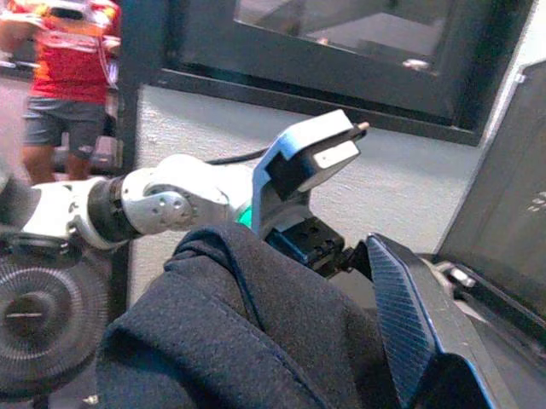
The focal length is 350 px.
- Distance, the navy cloth located at (222, 333) to the spot at (166, 128) (mm)?
- 515 mm.
- How far away does the navy cloth located at (222, 333) sit from the point where this was shot (mm)?
- 74 mm.
- What's the 3D distance the spot at (542, 325) to the spot at (188, 276) (mm)?
- 408 mm.
- From the camera, how far is the spot at (542, 325) (mm)?
- 349 mm.
- Looking at this photo, what's the depth of the spot at (241, 90) (mm)?
- 540 mm.
- What's the distance to the spot at (210, 176) from the camera position (mm)?
- 259 mm.
- I want to know how far the spot at (152, 187) is from the camera. Use mm.
- 258 mm.
